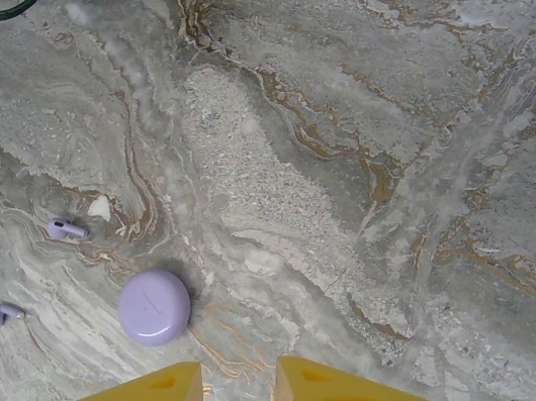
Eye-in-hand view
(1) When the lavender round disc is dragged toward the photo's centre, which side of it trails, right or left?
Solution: Left
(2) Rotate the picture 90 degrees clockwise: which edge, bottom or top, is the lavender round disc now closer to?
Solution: Top
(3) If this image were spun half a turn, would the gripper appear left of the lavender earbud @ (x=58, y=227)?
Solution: Yes
